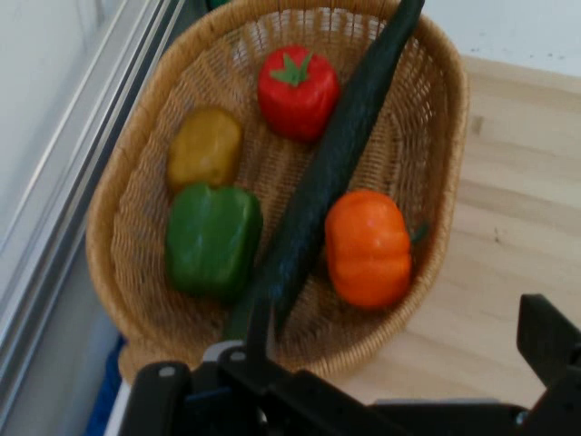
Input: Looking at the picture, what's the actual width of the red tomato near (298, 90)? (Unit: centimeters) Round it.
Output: Somewhere near 7 cm.
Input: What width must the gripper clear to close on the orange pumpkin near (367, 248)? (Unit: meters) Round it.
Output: It measures about 0.06 m.
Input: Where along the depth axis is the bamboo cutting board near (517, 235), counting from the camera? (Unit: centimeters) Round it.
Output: Depth: 44 cm.
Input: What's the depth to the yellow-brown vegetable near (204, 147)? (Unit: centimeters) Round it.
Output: It's 45 cm away.
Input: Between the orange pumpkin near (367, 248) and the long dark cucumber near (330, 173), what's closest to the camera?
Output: The orange pumpkin is nearer the lens.
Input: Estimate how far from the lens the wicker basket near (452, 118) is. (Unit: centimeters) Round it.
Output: The camera is 42 cm from the wicker basket near (452, 118).
